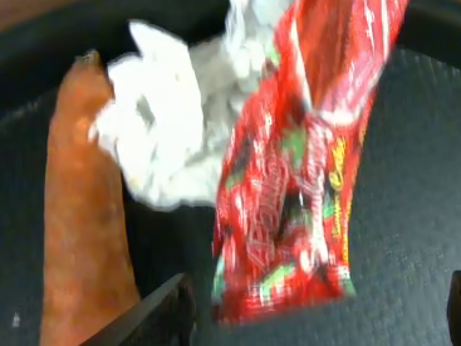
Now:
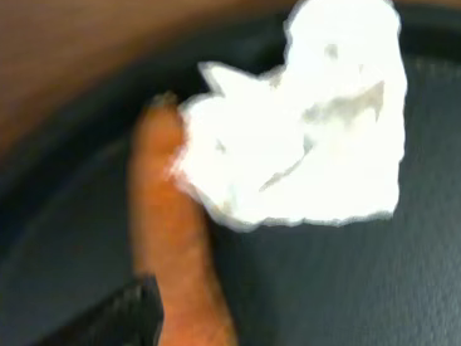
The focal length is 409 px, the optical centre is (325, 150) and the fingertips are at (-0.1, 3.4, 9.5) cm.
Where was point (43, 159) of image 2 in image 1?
out of view
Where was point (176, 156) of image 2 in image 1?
[100, 119]
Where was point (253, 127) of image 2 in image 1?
[184, 96]
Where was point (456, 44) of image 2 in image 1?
[415, 27]
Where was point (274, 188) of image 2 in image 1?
[202, 164]
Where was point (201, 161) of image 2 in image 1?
[126, 128]
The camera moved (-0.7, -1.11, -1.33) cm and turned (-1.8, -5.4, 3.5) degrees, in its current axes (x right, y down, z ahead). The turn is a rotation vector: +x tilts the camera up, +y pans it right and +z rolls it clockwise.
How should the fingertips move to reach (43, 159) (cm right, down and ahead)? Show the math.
Match in image 1: out of view, so can't triangulate
Depth by eye ≈ 14.8 cm
Right of the camera = (x - centre x) * depth / focal length = (43 - 325) * 14.8 / 409 = -10.2 cm
Down from the camera = (y - centre y) * depth / focal length = (159 - 150) * 14.8 / 409 = 0.3 cm
Offset = (right, down, depth) - fingertips = (-10.2, 0.3, 14.8) - (-0.1, 3.4, 9.5) = (-10.1, -3.1, 5.3) cm
Would the fingertips close on that exact spot? no
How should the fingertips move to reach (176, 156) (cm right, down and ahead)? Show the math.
Match in image 1: (100, 119)
Lens distortion: small
With the camera's turn undone = (100, 119) rotated by (1.8, 5.4, -3.5) degrees = (146, 120)
Disparity in y = 120 - 156 = -36 px
Pixels from centre = 120 - 150 = -30 px
Depth = (focal length * move down - pixels from centre * move ahead) / disparity = (409 * (-1.11) - (-30) * (-1.33)) / (-36) = (-453.99 - 39.9) / (-36) = -493.89 / (-36) = 13.7 cm
Right of the camera = (x - centre x) * depth / focal length = (176 - 325) * 13.7 / 409 = -5.0 cm
Down from the camera = (y - centre y) * depth / focal length = (156 - 150) * 13.7 / 409 = 0.2 cm
Offset = (right, down, depth) - fingertips = (-5.0, 0.2, 13.7) - (-0.1, 3.4, 9.5) = (-4.9, -3.2, 4.2) cm
Would the fingertips close on that exact spot? no
